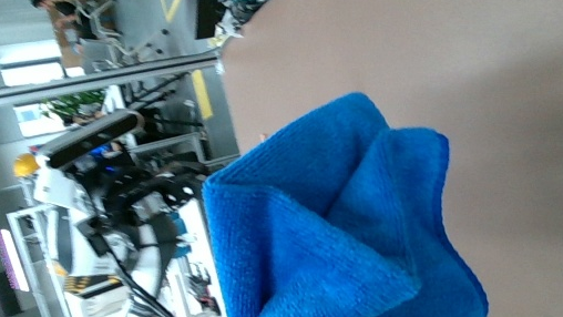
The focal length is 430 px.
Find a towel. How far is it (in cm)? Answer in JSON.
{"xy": [346, 285], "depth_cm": 12.7}
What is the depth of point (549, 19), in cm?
48.2
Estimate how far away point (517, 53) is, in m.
0.528
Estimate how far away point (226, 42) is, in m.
1.337
